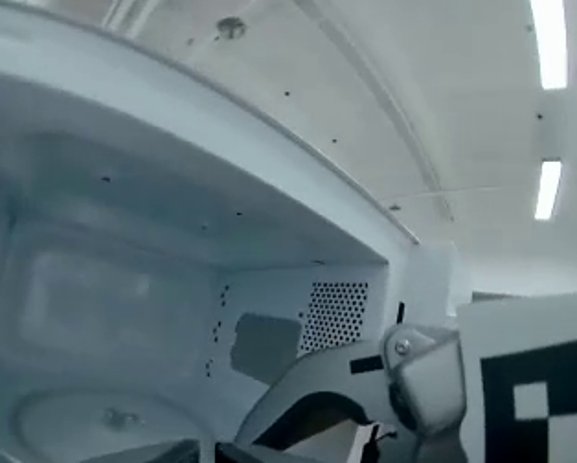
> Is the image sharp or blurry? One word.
Blurry
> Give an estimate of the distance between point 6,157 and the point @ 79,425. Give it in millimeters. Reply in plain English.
That's roughly 202 mm.
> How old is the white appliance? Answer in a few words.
Can't tell from the photo.
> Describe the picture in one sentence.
A tilted, bluish view looks into the open interior of a white microwave-like appliance with a perforated side panel, with gripper parts at the bottom, a black-and-white marker at the right and a ceiling with bright lights above.
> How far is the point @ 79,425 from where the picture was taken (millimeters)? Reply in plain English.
I'd say 134 mm.
